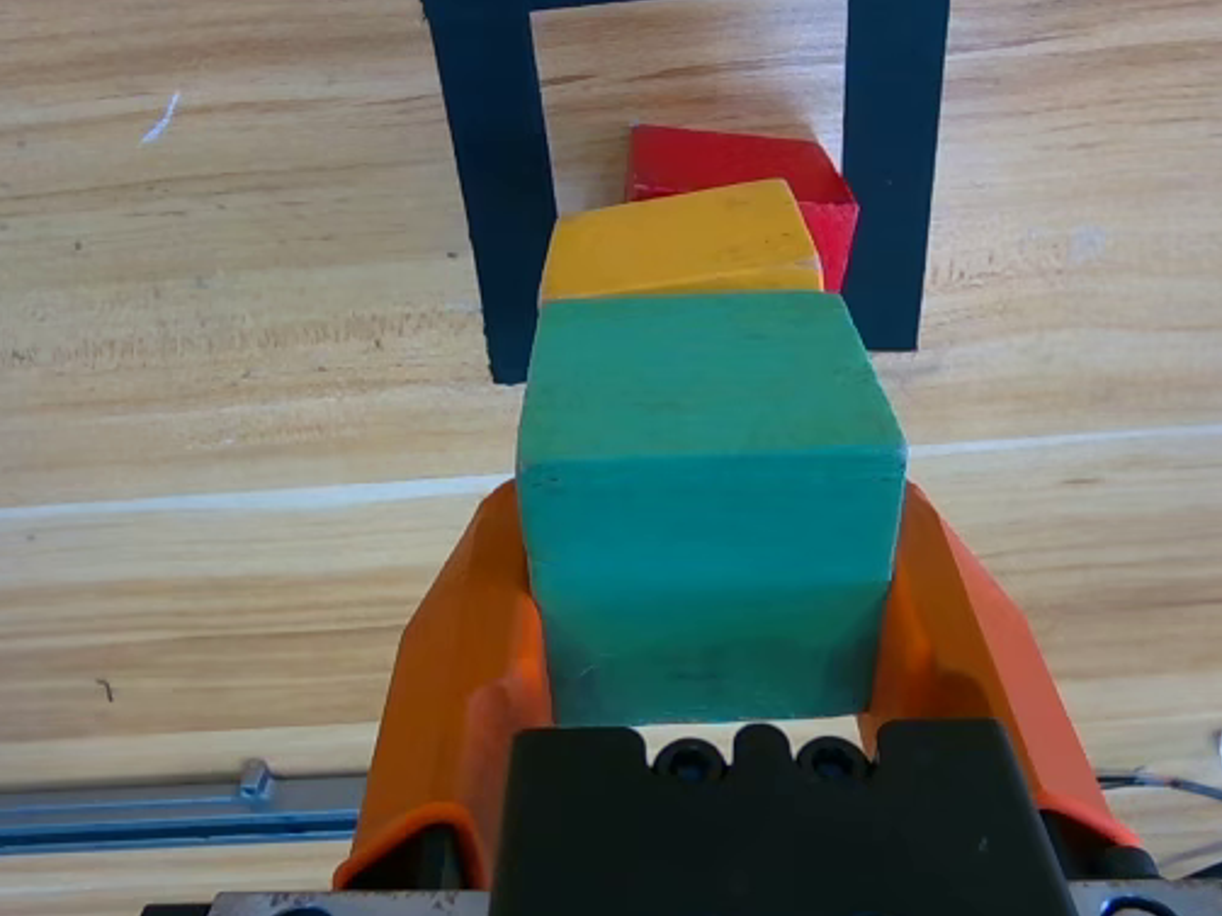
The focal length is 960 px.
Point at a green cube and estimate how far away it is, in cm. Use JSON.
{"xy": [705, 496], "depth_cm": 10.3}
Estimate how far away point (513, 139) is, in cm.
20.0
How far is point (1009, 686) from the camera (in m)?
0.095
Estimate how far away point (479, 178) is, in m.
0.205
